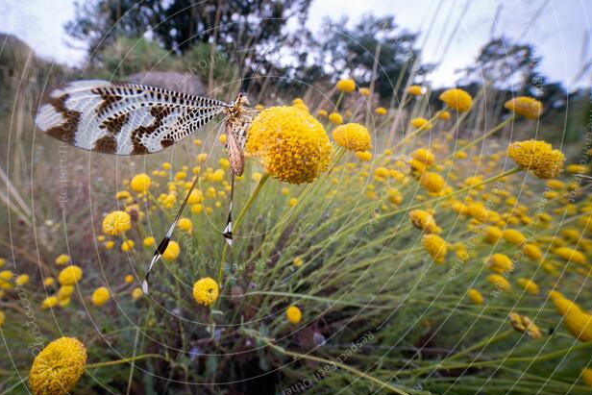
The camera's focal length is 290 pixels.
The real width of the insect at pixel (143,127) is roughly 3.1 centimeters.
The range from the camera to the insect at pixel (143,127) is 4.6 centimeters.
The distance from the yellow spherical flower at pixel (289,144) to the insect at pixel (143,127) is 2.5 centimeters.
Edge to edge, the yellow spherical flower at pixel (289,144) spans 1.1 centimeters.
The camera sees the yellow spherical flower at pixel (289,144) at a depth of 3.6 centimeters.
